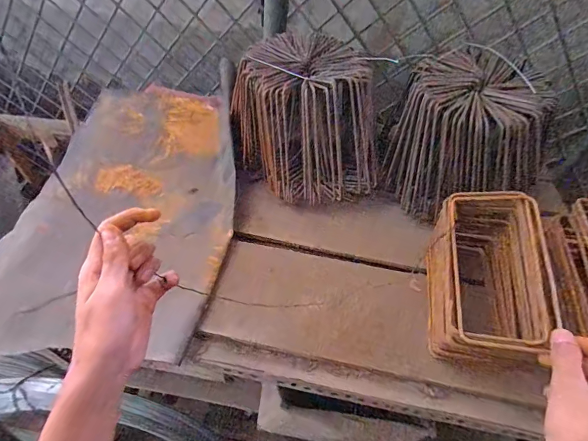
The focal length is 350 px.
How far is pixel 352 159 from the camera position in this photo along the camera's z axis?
590 mm

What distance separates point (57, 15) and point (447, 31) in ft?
3.42

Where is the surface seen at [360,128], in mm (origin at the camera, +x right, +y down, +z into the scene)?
(111, -152, 577)

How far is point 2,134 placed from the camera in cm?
108.7

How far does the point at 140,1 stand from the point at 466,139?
2.839 ft

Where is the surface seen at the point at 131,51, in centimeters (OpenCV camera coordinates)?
(-47.1, -48.8, 100.8)

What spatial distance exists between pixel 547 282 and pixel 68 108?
1.17 metres

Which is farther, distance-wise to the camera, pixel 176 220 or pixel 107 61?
pixel 107 61

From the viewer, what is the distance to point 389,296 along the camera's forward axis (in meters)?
0.54

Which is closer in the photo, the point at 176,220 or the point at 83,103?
the point at 176,220

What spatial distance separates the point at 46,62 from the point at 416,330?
1278 millimetres

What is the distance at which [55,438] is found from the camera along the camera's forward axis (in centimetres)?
27.8

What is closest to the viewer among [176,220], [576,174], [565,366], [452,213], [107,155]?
[565,366]

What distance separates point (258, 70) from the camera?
0.56 metres

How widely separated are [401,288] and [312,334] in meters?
0.17

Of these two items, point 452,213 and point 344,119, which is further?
point 344,119

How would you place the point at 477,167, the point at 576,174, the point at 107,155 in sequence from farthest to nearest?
1. the point at 576,174
2. the point at 107,155
3. the point at 477,167

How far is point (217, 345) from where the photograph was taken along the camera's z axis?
47.9cm

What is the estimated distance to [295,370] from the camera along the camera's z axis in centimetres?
47.1

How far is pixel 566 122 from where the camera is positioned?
0.91 m

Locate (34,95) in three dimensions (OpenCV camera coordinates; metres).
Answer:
(-0.940, -0.450, 1.258)

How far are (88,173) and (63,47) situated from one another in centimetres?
63.6

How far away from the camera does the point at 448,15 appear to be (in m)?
0.79
